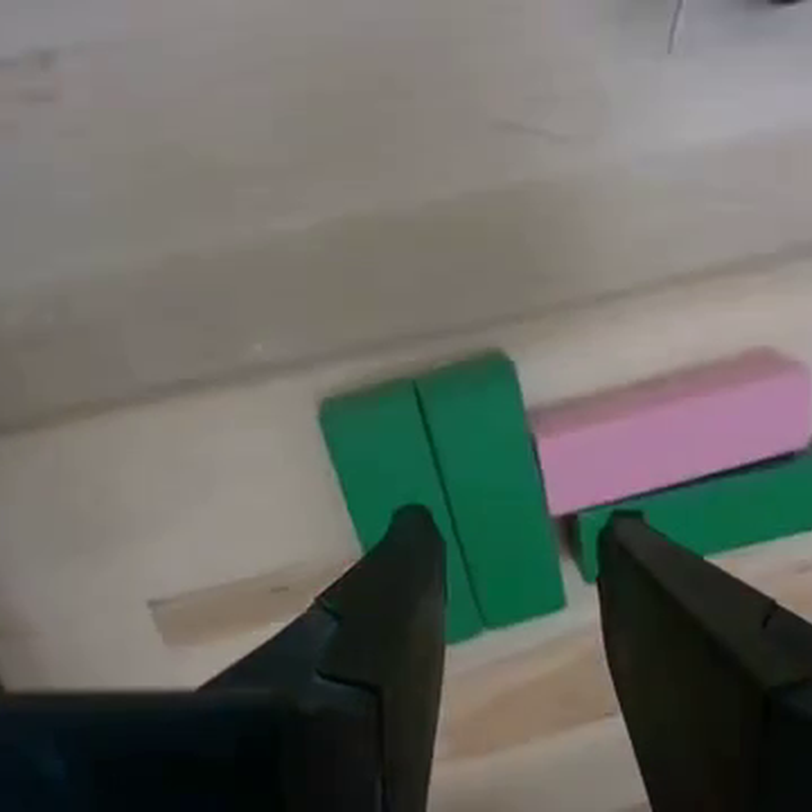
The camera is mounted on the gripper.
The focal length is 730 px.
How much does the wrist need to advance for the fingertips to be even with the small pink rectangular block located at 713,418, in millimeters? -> 80 mm or so.
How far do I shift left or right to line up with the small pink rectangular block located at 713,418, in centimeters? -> Should be 5.6 cm right.
